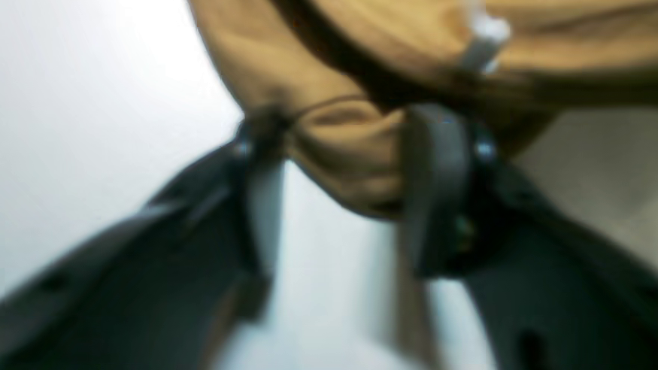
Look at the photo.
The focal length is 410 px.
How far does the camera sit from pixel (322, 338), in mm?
113 millimetres

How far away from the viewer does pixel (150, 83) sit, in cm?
11.0 centimetres

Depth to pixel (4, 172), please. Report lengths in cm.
9.9 centimetres

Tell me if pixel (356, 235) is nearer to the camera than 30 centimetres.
yes

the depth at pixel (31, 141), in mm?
102 millimetres

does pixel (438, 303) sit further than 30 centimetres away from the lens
no

